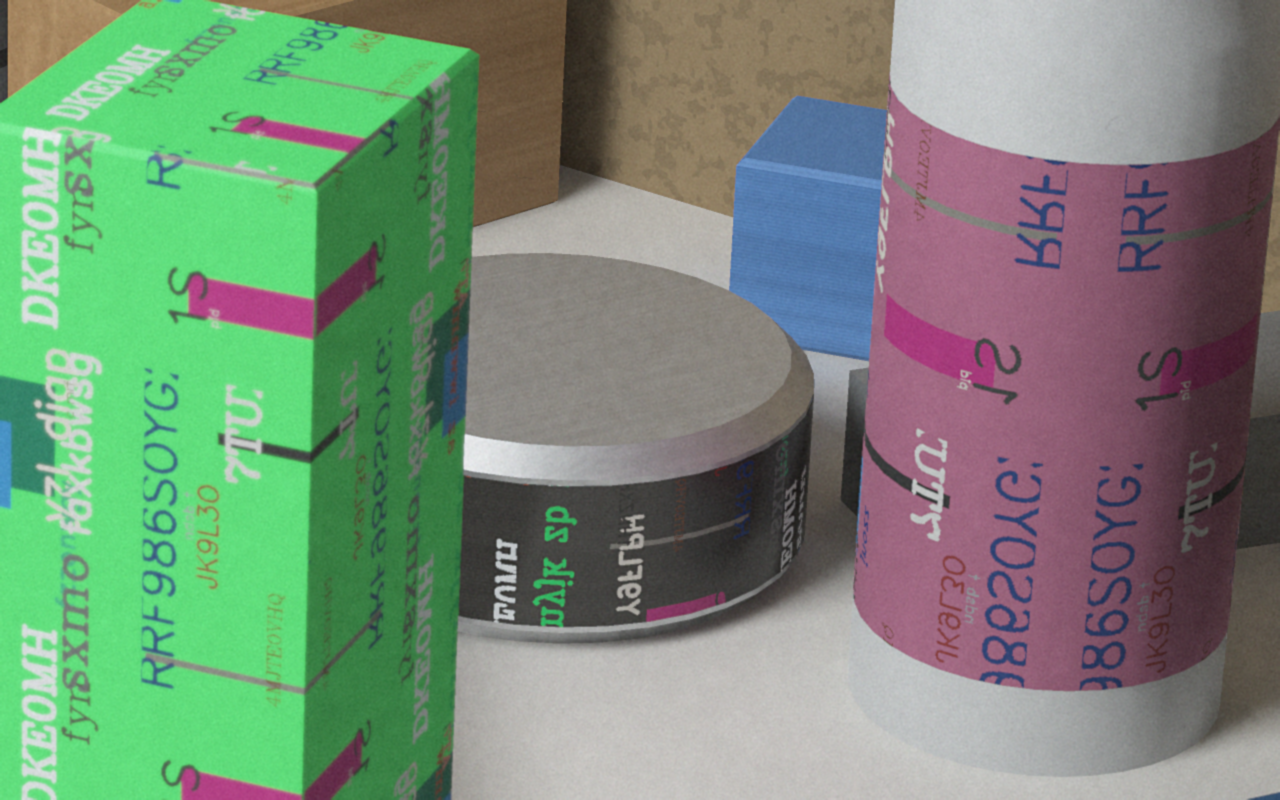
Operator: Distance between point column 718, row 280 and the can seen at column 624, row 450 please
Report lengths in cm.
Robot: Around 15cm
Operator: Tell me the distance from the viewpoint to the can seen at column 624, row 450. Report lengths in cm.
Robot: Around 88cm
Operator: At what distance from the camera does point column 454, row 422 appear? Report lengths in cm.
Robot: Around 64cm
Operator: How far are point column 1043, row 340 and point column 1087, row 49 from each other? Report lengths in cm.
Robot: Around 5cm
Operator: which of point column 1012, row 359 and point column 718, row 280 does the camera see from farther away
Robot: Point column 718, row 280
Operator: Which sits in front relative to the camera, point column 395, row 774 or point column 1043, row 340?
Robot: Point column 395, row 774
